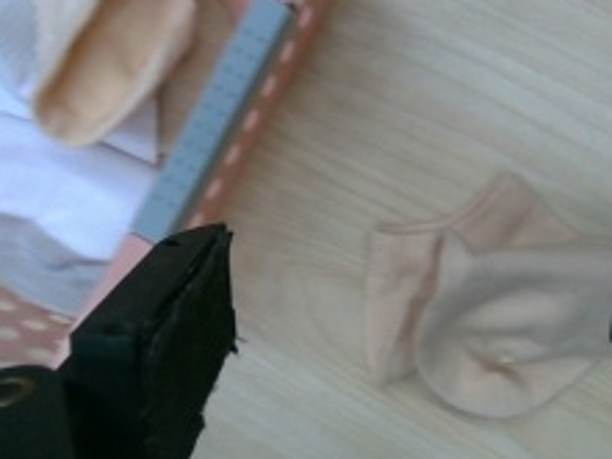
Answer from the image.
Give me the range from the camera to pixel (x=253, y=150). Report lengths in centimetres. Around 26.0 centimetres.
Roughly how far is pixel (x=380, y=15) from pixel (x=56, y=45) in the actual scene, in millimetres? Around 125 millimetres.
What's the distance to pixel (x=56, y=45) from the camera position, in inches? Around 8.7 inches.
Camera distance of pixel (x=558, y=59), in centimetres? Around 23.7 centimetres.
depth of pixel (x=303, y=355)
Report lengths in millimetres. Around 252 millimetres.
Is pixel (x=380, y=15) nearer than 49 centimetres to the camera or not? Yes.
